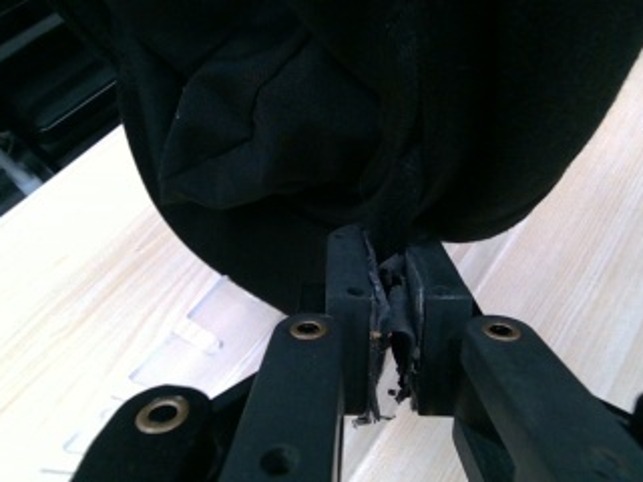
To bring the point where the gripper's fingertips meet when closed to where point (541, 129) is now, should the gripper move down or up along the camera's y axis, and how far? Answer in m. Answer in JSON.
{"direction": "up", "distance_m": 0.032}

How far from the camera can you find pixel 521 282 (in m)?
0.268

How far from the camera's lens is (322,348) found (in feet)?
0.224

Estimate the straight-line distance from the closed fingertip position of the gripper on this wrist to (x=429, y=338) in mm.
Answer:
34

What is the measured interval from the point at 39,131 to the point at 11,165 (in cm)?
44.7

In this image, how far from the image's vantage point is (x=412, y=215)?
0.102 meters

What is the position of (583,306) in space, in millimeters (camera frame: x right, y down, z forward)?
(155, 39, 249)

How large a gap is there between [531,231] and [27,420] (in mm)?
359

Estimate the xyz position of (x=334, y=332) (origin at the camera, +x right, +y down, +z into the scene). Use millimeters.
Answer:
(2, 15, 72)

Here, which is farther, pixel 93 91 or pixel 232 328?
pixel 93 91

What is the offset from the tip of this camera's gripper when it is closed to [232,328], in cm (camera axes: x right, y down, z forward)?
(-7.5, 5.1, 18.5)

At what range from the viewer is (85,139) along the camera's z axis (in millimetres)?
993

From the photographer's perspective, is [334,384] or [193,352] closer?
[334,384]

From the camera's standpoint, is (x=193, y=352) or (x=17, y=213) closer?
(x=193, y=352)

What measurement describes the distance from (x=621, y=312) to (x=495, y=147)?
20.2 cm

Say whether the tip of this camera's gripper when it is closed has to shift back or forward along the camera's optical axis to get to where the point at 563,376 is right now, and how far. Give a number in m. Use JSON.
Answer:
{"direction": "back", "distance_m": 0.052}

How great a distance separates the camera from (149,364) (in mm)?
297

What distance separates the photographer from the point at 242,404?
67mm

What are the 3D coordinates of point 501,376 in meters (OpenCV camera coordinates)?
(0.026, 0.019, 0.061)

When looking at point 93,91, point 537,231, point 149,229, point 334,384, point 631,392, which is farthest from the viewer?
point 93,91

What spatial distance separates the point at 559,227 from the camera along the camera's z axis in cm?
28.3

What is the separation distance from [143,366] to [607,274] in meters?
0.303

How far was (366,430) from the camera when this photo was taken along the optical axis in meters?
0.242

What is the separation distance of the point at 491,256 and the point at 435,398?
0.728 ft

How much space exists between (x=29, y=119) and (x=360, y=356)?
1098 millimetres

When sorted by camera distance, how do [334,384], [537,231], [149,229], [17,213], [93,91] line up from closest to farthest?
[334,384] → [537,231] → [149,229] → [17,213] → [93,91]

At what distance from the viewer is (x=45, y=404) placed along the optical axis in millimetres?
301
